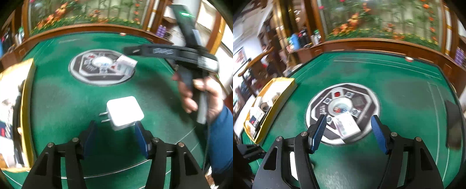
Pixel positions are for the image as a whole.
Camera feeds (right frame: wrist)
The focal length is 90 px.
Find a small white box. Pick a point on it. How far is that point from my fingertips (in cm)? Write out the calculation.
Where the fingertips would meet: pixel (349, 119), depth ≈ 12.9 cm
Small white box: pixel (347, 127), depth ≈ 14.9 cm
Forward = object depth − fingertip depth = 14.9 − 12.9 = 2.0 cm
Right of the fingertips ≈ -0.3 cm
Down from the fingertips ≈ 2.0 cm
Distance = √(forward² + right² + down²) = √(2.0² + (-0.3)² + 2.0²) = 2.8 cm
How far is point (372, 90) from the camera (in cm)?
26.0
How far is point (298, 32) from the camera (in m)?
1.60
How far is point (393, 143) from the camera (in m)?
0.07
